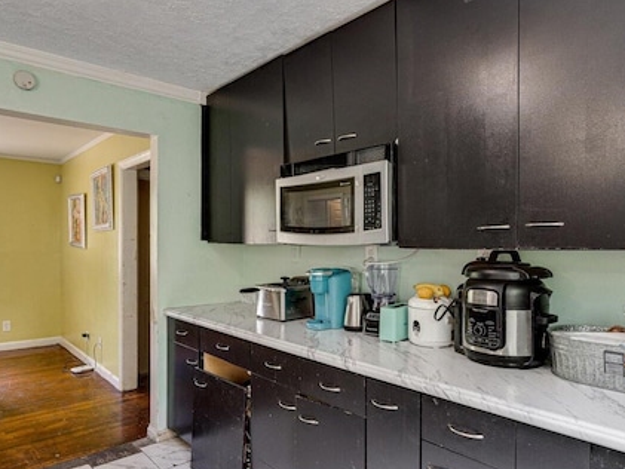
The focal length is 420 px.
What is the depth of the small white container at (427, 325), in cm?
177.5
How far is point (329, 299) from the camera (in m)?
2.215
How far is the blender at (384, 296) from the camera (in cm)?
224.2
